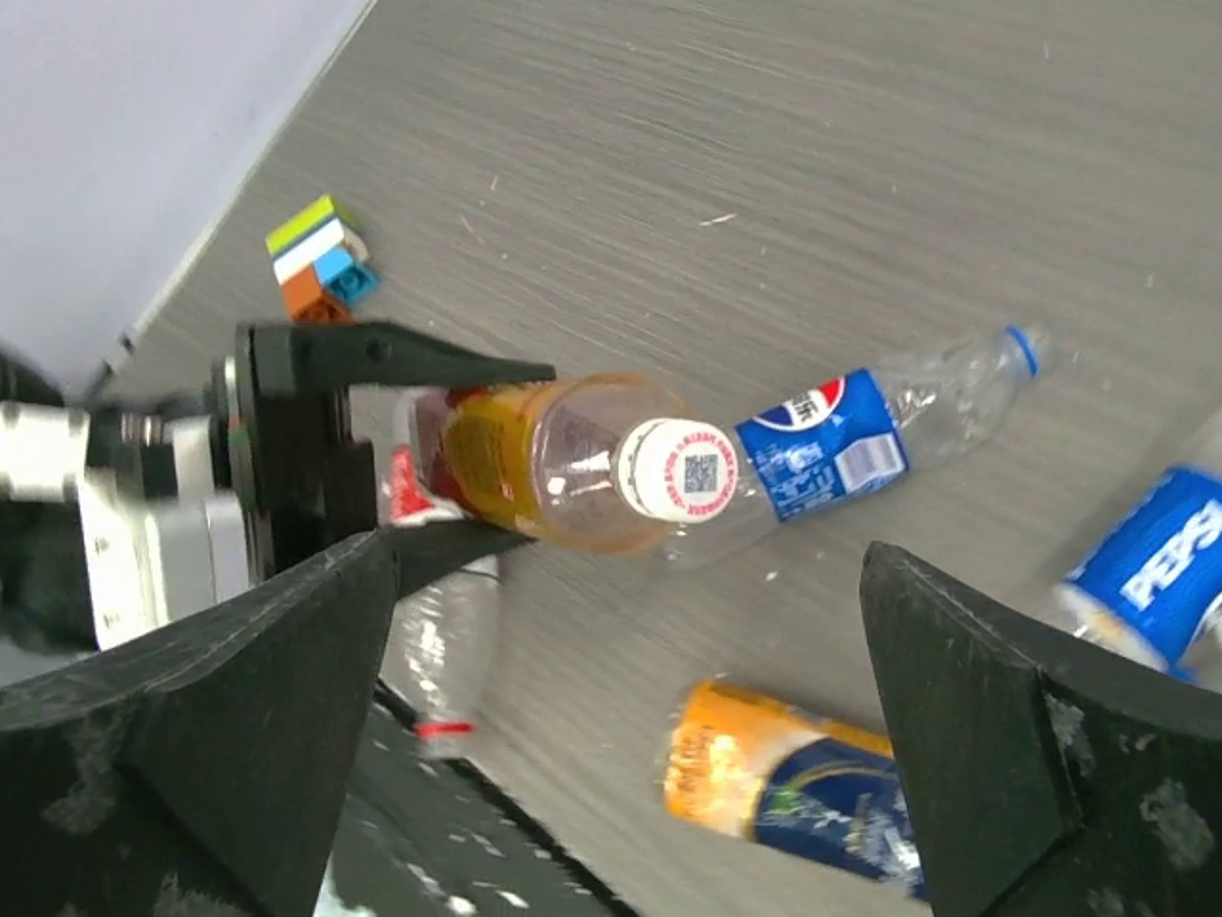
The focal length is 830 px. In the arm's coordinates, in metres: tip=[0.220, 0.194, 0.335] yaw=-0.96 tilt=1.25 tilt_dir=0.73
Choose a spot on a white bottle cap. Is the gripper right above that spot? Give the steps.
White bottle cap: at (676, 469)
Going straight down, the gripper lands at: (842, 688)
Error right in the picture ≈ -0.012 m
Error up in the picture ≈ 0.041 m
Picture right, in the arm's axes = (cos(yaw), sin(yaw)) = (cos(-0.96), sin(-0.96)) = (0.574, -0.819)
Picture up, in the arm's axes = (-sin(yaw), cos(yaw)) = (0.819, 0.574)
Move = error right × picture right + error up × picture up = -0.012 × (0.574, -0.819) + 0.041 × (0.819, 0.574) = (0.027, 0.033) m
Target = tip + move = (0.220, 0.194) + (0.027, 0.033) = (0.247, 0.227) m
Distance to move = √(0.027² + 0.033²) = 0.043 m
Lined up (within 0.02 m)? 0.043 ≥ 0.02, so no
